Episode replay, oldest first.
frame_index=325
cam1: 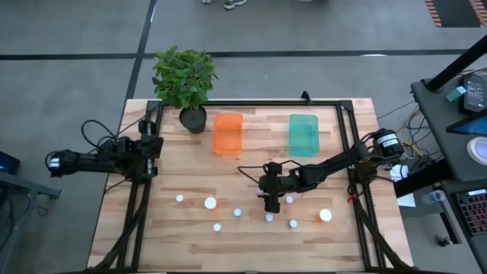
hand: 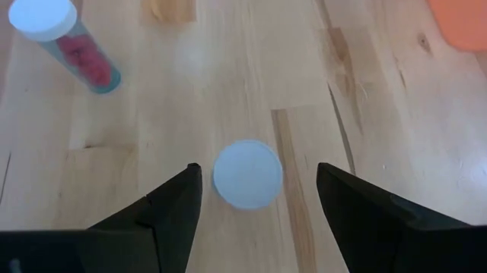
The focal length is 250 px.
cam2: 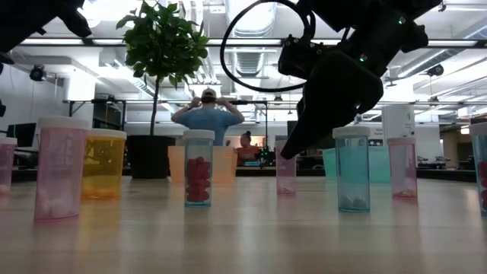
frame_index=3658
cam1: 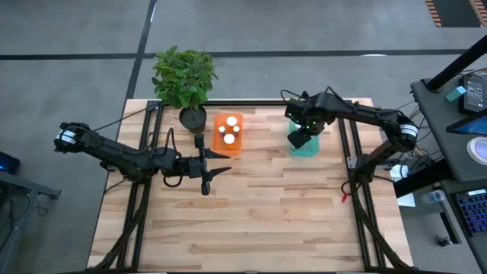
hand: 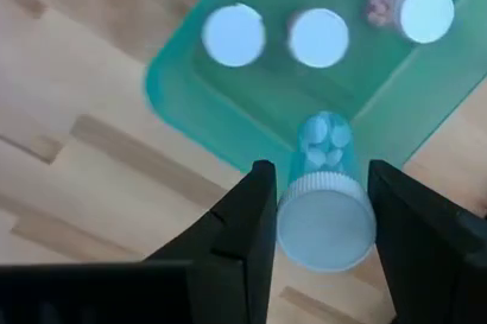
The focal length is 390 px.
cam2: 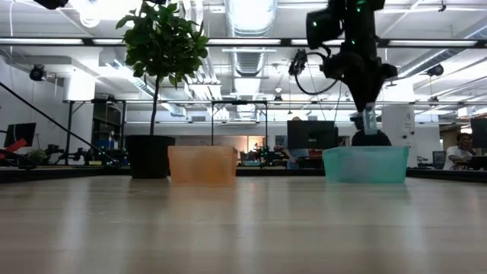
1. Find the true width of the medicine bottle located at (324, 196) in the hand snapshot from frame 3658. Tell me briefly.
That'd be about 2.0 cm.
